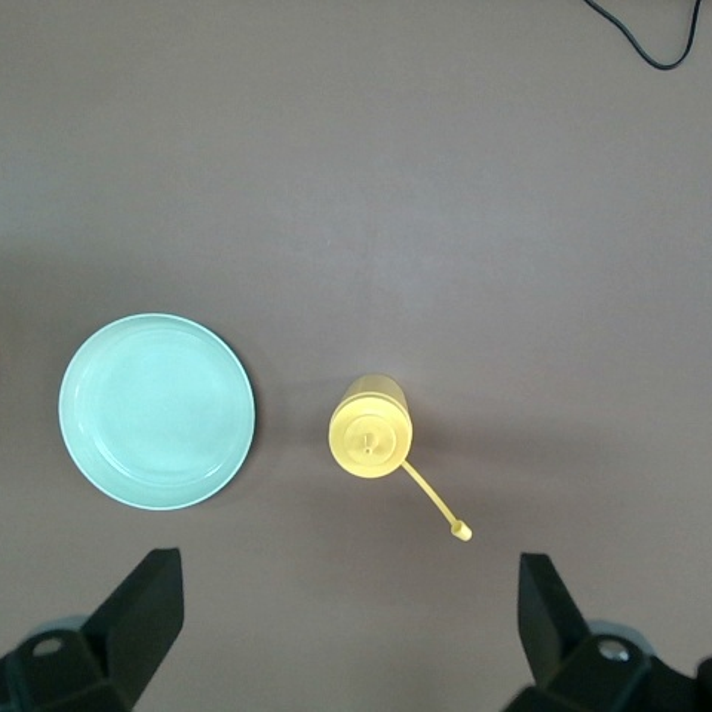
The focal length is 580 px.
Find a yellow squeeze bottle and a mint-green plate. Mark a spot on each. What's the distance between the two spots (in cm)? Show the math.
Yellow squeeze bottle: at (371, 426), depth ~ 42.1 cm
Mint-green plate: at (157, 401), depth ~ 58.9 cm
Difference across the image ~ 22.6 cm
Depth difference = 58.9 - 42.1 = 16.8 cm
Total distance = sqrt(difference across the image**2 + depth difference**2) = sqrt(22.6**2 + 16.8**2) = 28.2 cm
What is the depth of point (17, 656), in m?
0.104
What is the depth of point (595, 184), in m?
0.570
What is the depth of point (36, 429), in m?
0.602
